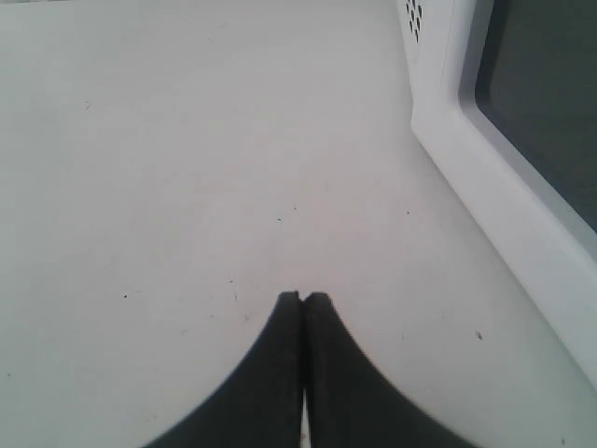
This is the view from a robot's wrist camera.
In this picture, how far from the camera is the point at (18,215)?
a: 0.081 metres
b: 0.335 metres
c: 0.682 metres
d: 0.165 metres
b
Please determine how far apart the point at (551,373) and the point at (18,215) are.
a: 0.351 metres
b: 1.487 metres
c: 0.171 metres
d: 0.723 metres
a
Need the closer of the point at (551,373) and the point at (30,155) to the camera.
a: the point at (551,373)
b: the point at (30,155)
a
